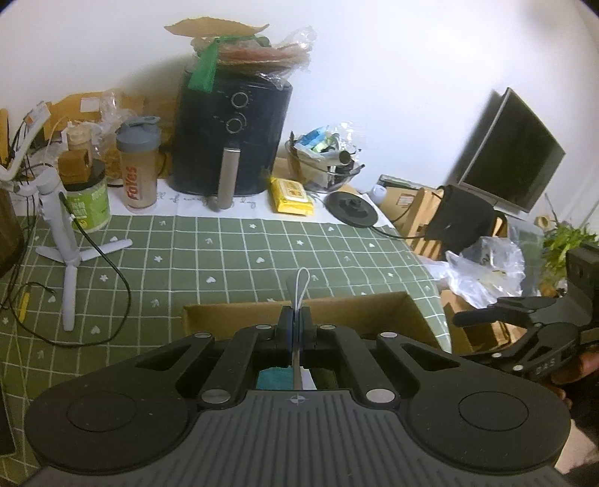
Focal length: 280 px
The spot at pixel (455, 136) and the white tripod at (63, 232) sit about 141.9 centimetres from each other.
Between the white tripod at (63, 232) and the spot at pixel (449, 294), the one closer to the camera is the white tripod at (63, 232).
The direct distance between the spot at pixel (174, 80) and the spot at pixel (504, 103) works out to 132.6 centimetres.
